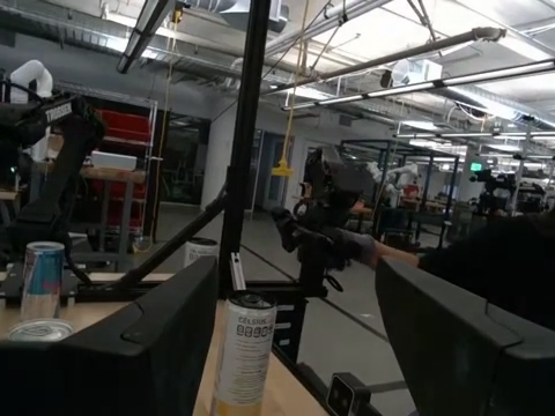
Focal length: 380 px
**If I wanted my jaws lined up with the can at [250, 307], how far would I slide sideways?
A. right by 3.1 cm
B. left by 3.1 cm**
B

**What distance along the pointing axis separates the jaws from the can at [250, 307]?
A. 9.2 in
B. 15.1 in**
A

